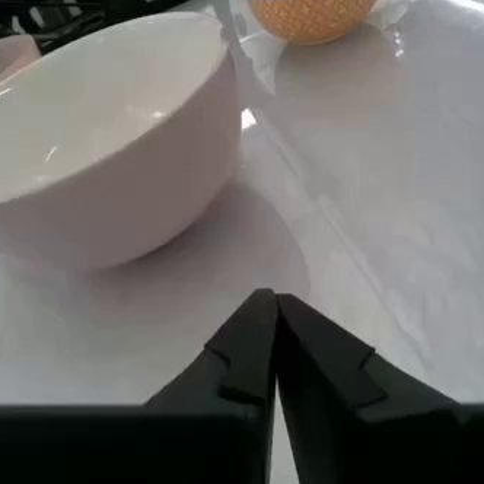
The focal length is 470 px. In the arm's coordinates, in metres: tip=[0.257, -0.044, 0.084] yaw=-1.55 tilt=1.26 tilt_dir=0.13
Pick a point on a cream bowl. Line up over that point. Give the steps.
Cream bowl: pixel (85, 139)
Going straight down, the gripper lands at: (346, 479)
Gap right in the picture ≈ -0.137 m
Gap up in the picture ≈ 0.234 m
Picture right, in the arm's axes = (cos(yaw), sin(yaw)) = (cos(-1.55), sin(-1.55)) = (0.021, -1.000)
Picture up, in the arm's axes = (-sin(yaw), cos(yaw)) = (1.000, 0.021)
Move = gap right * picture right + gap up * picture up = -0.137 * (0.021, -1.000) + 0.234 * (1.000, 0.021) = (0.231, 0.142) m
New position = tip + move = (0.257, -0.044) + (0.231, 0.142) = (0.488, 0.098) m
Length of the move = sqrt(0.231^2 + 0.142^2) = 0.271 m
Lined up before the move (within 0.02 m)? 0.271 >= 0.02, so no
